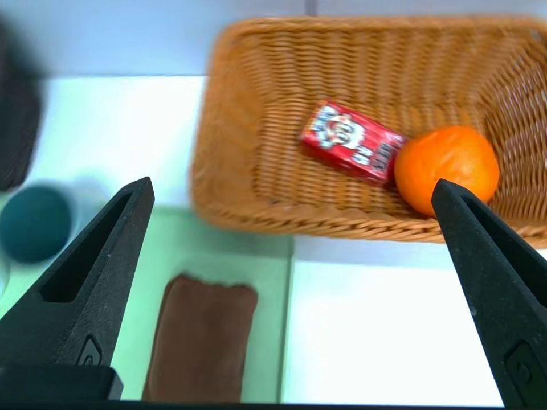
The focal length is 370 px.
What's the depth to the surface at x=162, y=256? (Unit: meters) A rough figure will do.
Roughly 0.37 m.
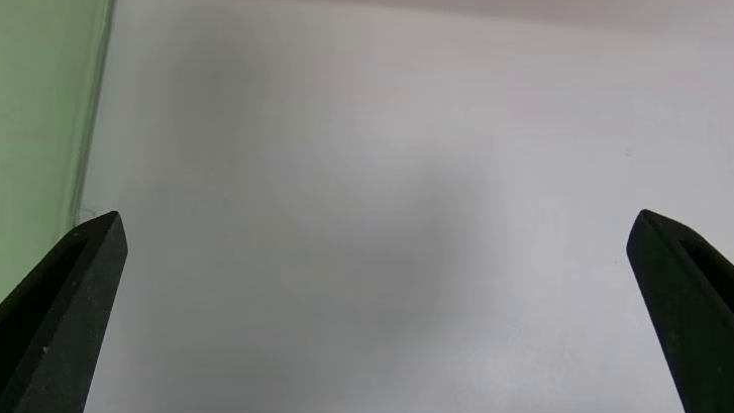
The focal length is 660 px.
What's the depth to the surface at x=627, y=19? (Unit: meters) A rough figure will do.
Roughly 0.25 m.
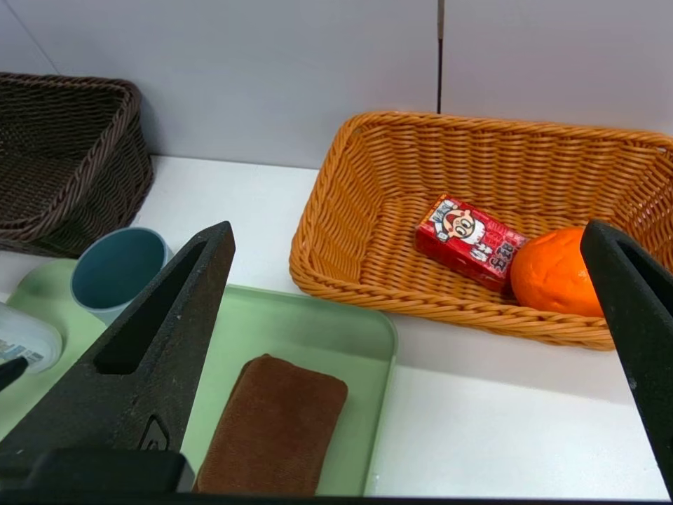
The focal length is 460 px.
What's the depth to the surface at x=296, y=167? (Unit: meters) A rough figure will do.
Roughly 0.53 m.
